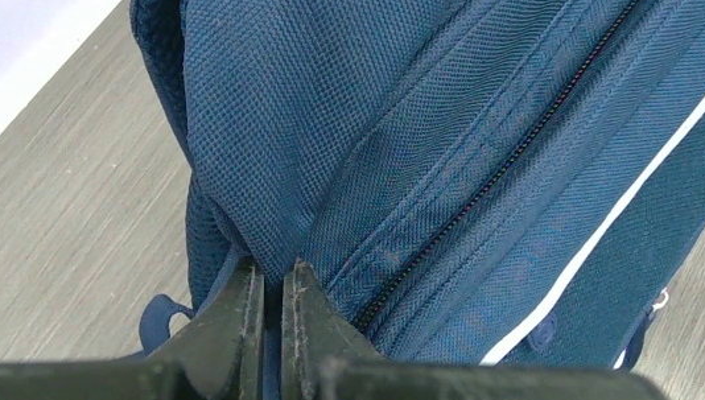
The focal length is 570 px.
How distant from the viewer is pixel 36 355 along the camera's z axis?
482mm

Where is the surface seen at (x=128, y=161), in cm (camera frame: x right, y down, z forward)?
(-22.9, -3.9, 55.9)

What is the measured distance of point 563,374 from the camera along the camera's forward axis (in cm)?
3.6

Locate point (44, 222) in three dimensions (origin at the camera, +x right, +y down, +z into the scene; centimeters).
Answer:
(-30.9, 2.3, 53.7)

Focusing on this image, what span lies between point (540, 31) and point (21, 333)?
1.691 feet

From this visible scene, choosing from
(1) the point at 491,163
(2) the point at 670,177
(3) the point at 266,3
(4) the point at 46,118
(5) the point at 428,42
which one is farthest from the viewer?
(4) the point at 46,118

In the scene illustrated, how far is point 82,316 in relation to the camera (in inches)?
19.50

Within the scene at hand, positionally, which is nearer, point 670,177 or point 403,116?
point 403,116

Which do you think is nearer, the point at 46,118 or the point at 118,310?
the point at 118,310

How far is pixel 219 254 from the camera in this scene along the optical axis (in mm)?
133

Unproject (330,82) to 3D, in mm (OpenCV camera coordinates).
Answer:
(-5, -23, 112)

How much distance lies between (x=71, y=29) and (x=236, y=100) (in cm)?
62.8

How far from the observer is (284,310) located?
112 mm

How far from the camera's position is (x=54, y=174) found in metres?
0.559

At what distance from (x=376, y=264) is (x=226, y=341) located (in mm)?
69

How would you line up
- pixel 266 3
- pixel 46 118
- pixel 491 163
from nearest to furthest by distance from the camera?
pixel 266 3 < pixel 491 163 < pixel 46 118

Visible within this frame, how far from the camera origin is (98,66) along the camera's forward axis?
61.5cm

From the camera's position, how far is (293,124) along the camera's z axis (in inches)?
4.42

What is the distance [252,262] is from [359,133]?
0.119ft

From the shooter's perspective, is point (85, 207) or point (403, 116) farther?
point (85, 207)

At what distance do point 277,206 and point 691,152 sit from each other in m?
0.181

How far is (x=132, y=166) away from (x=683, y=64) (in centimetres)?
49.4

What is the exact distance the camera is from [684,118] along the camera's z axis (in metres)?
0.189
